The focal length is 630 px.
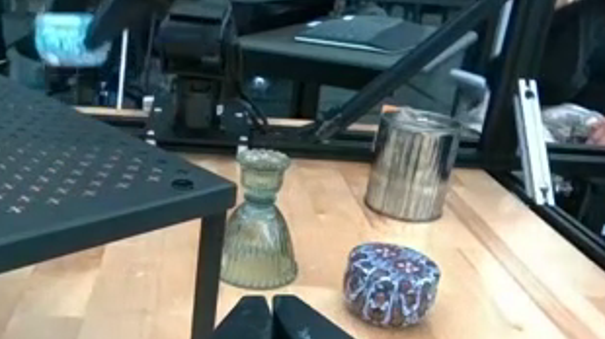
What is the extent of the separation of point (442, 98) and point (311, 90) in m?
0.385

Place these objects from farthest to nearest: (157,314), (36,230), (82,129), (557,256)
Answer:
(557,256)
(157,314)
(82,129)
(36,230)

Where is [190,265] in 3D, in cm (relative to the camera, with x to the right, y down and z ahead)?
(-8.7, 7.4, 47.7)

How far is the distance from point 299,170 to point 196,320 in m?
0.429

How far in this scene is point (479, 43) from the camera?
806mm

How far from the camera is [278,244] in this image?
18.55 inches

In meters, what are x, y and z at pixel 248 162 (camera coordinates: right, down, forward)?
(-0.041, -0.005, 0.469)

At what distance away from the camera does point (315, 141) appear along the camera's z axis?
78.0 cm

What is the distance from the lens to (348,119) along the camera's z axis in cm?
77.9

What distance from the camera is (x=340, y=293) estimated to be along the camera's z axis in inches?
18.56

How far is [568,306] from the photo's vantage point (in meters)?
0.503

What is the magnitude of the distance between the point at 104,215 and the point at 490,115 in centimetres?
65.4

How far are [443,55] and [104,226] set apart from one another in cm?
62.7

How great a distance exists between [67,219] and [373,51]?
1.022 metres

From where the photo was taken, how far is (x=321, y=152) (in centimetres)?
77.4

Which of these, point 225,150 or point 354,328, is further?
point 225,150

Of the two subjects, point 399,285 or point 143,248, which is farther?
point 143,248

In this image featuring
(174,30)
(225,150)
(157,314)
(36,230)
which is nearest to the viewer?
(36,230)

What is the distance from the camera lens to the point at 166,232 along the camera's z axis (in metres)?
0.527

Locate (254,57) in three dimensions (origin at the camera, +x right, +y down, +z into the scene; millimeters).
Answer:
(-91, -202, 1161)

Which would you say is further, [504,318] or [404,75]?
[404,75]

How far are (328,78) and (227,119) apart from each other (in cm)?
44.1

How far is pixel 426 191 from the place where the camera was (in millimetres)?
620
